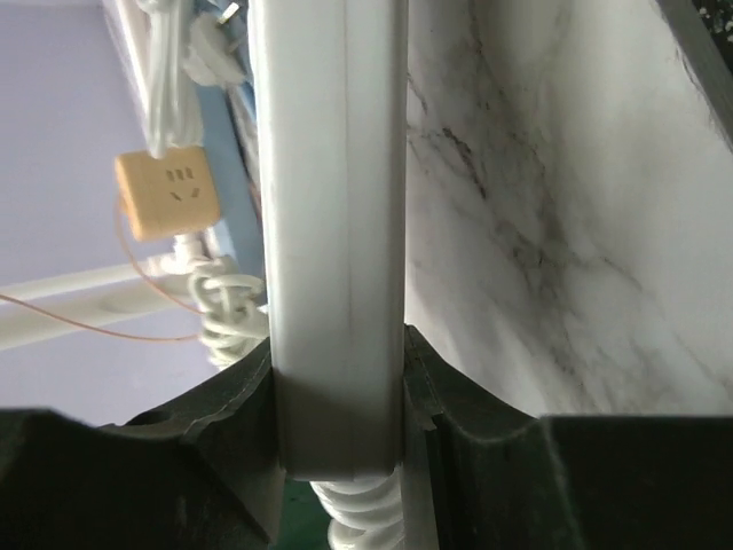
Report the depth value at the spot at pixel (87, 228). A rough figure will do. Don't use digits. seventy centimetres
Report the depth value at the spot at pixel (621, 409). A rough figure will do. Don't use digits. thirteen centimetres
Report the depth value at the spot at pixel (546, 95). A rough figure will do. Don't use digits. twelve centimetres
